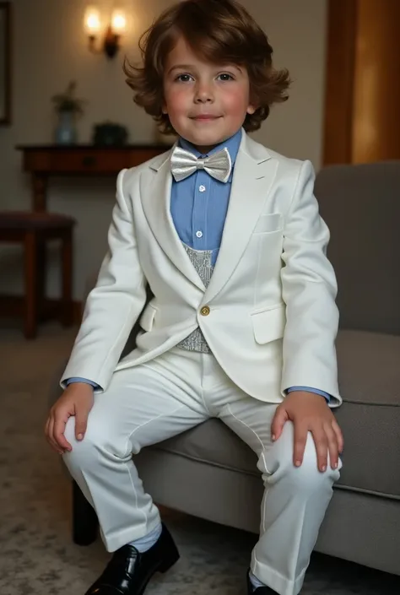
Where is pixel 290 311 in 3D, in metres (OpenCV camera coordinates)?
(0.15, 0.02, 1.19)

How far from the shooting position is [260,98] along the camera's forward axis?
4.51 feet

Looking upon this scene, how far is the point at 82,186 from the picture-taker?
4066mm

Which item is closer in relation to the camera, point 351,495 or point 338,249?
point 351,495

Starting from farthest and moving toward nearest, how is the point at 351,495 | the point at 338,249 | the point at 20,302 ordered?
1. the point at 20,302
2. the point at 338,249
3. the point at 351,495

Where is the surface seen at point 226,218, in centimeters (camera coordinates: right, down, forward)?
(5, -14, 122)

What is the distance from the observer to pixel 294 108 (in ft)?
11.8

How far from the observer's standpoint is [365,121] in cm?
380

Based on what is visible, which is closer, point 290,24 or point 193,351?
point 193,351

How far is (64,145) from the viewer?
12.1ft

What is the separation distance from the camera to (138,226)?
51.3 inches

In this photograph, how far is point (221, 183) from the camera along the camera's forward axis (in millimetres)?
1284

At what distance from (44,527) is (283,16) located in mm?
2899

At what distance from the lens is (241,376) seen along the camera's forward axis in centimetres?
118

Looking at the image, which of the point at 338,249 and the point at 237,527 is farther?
the point at 338,249

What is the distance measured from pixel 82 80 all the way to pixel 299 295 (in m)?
3.13

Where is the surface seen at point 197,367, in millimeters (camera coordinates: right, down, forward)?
(-5, 124, 1240)

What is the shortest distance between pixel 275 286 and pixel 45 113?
3.19 metres

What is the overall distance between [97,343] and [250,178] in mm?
402

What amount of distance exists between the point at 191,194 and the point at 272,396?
40 cm

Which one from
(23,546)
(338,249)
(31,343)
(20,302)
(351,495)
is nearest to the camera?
(351,495)

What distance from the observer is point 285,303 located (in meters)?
1.23

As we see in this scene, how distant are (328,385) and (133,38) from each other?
3.17m
